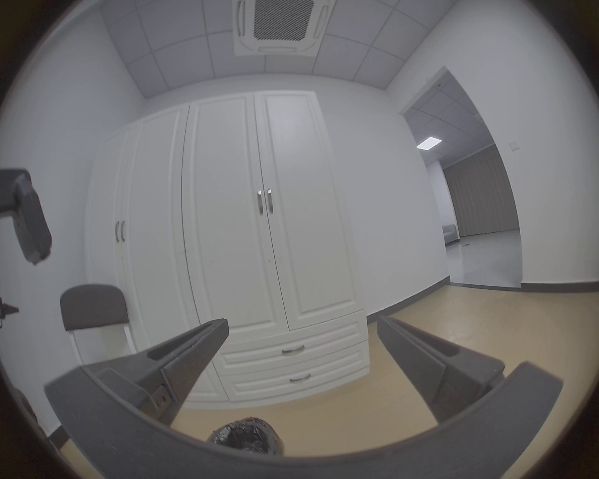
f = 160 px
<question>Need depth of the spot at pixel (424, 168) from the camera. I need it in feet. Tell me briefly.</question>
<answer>About 5.4 ft from the camera.</answer>
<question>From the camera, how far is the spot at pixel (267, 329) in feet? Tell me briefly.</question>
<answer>Approximately 2.2 ft.</answer>
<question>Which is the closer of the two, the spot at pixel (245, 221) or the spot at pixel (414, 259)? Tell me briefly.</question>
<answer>The spot at pixel (245, 221), by the look of it.</answer>
